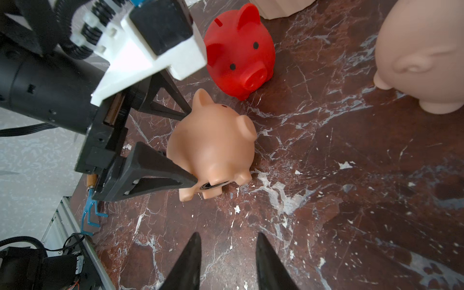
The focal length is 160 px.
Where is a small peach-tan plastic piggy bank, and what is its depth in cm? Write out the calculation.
Position in the image: (211, 140)
Opposite edges: (185, 201), (237, 113)
Span in pixels = √((237 − 185)² + (201 − 113)²) = 102 px
Actual span ≈ 11.6 cm
Depth = focal length × actual span ÷ span in pixels = 160 × 11.6 ÷ 102 = 18.2 cm
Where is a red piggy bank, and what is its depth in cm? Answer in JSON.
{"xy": [240, 51], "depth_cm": 20.4}
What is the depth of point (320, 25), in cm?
25.7
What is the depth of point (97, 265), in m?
0.355
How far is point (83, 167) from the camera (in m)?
0.136
